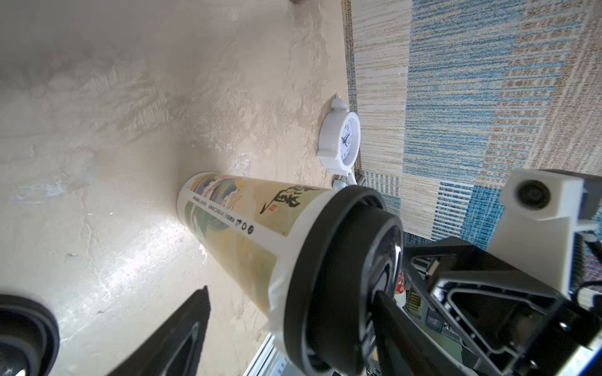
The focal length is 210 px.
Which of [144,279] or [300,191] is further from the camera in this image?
[144,279]

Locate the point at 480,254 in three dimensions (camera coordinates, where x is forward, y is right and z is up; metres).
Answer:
(0.178, 0.161, -0.057)

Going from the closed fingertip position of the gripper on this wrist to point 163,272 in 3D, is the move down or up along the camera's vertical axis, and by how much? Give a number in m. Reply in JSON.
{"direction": "down", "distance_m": 0.029}

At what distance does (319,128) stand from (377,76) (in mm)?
210

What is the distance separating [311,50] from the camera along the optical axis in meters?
0.318

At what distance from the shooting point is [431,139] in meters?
0.460

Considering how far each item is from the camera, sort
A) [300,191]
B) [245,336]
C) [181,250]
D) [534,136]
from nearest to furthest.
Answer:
[300,191], [181,250], [245,336], [534,136]

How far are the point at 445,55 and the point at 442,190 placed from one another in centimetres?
27.9

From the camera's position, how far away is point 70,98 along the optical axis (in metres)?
0.136

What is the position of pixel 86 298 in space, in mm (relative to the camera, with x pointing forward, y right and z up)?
(160, -155, -82)

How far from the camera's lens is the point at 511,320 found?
0.148 metres

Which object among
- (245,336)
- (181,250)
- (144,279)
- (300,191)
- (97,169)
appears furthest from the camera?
(245,336)

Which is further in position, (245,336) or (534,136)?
(534,136)

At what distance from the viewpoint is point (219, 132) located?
0.728ft

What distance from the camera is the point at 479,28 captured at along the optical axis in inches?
13.12

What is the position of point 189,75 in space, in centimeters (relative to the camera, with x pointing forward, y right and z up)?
(19.0, -9.1, 9.1)

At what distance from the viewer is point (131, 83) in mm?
159

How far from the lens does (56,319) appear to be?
0.148 m

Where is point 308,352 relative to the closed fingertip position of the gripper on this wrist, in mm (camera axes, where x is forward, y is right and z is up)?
(-11, 7, -13)

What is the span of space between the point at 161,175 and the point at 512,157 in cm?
56.7

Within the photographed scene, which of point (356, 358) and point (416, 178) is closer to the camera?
point (356, 358)

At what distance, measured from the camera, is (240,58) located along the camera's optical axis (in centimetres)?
22.8

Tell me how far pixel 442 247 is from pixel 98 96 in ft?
0.948

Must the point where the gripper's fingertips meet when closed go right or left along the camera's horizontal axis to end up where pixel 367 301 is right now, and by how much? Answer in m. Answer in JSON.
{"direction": "right", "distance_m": 0.031}

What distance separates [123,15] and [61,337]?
0.222 metres

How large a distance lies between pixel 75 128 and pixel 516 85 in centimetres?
55.7

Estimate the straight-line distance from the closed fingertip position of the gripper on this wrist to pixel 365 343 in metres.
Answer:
0.033
